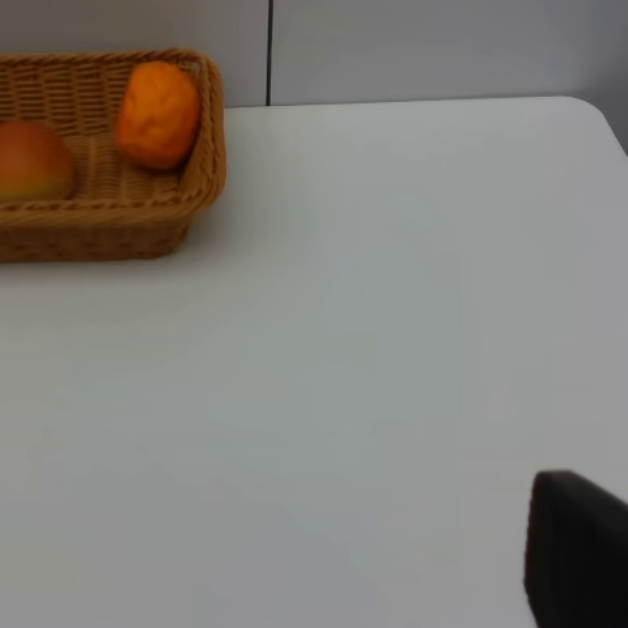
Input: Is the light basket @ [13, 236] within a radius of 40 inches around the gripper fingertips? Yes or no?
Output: yes
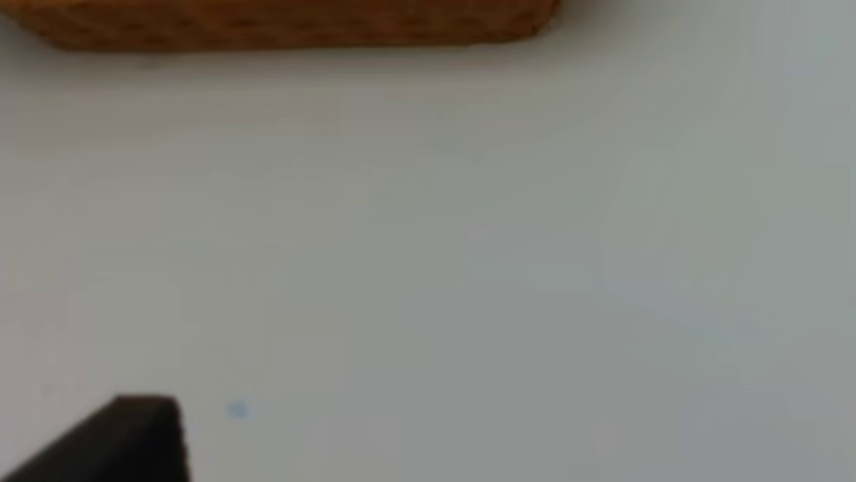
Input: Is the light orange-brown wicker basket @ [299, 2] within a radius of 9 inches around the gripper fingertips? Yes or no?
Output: no
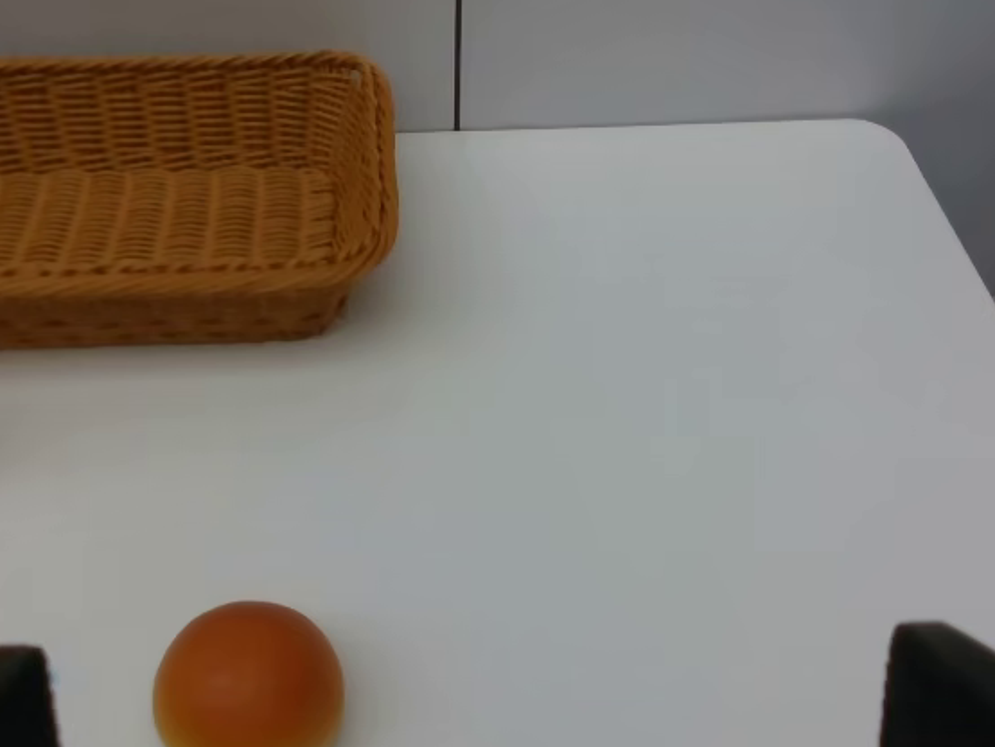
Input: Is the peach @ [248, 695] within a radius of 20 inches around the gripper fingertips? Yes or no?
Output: yes
